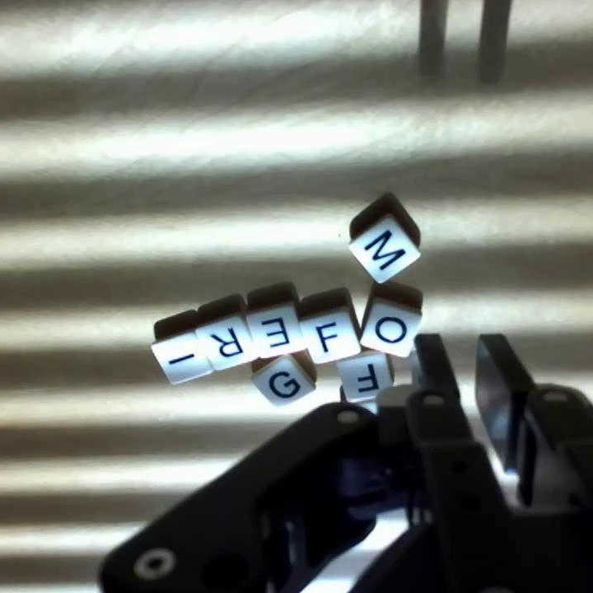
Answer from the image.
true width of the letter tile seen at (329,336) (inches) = 0.8
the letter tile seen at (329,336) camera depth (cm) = 22.0
